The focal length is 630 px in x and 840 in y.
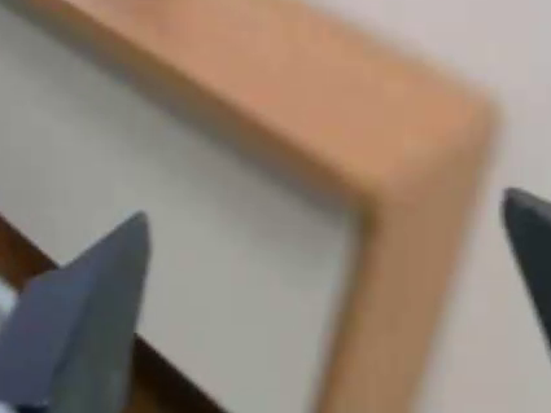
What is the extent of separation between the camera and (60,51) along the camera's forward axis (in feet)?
1.597

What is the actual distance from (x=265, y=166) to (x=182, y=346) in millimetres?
139

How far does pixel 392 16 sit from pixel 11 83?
39.0 centimetres

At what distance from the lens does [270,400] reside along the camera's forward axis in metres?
0.448

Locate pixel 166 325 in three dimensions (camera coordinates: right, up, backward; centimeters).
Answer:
(-8.3, -6.8, -48.8)

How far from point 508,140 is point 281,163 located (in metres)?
0.344

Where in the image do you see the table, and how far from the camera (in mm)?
(240, 86), 430 mm

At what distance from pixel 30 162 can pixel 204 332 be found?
0.194 meters

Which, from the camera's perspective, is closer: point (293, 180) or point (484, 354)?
point (293, 180)

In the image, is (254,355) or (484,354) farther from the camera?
(484,354)

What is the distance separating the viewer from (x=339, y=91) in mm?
492

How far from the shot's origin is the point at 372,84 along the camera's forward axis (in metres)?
0.539

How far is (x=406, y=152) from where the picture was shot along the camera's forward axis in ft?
1.415

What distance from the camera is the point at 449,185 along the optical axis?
49.1 centimetres

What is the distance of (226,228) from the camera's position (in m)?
0.439

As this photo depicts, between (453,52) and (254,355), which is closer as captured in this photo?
(254,355)

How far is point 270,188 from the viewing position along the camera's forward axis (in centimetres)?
41.1

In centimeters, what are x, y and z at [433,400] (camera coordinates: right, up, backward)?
(18.8, -17.2, -75.2)
